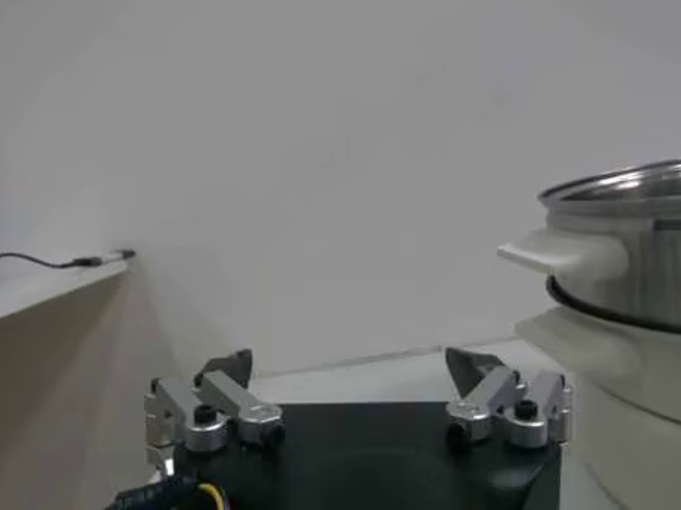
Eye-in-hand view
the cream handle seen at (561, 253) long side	8.0 cm
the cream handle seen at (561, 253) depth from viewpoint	28.4 cm
